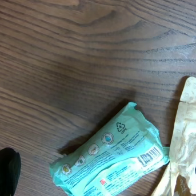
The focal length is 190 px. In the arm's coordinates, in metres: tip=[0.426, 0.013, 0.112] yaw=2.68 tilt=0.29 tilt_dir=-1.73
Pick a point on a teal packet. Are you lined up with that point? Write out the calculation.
Teal packet: at (110, 152)
Where the gripper would land: (114, 104)
Error right in the picture ≈ -0.002 m
Error up in the picture ≈ -0.045 m
Picture right, in the arm's axes = (cos(yaw), sin(yaw)) = (cos(2.68), sin(2.68)) = (-0.895, 0.445)
Picture up, in the arm's axes = (-sin(yaw), cos(yaw)) = (-0.445, -0.895)
Move = error right × picture right + error up × picture up = -0.002 × (-0.895, 0.445) + (-0.045) × (-0.445, -0.895) = (0.022, 0.039) m
Goal = tip + move = (0.426, 0.013) + (0.022, 0.039) = (0.448, 0.052) m
Length of the move = √(0.022² + 0.039²) = 0.045 m
Lined up (within 0.02 m)? 0.045 ≥ 0.02, so no
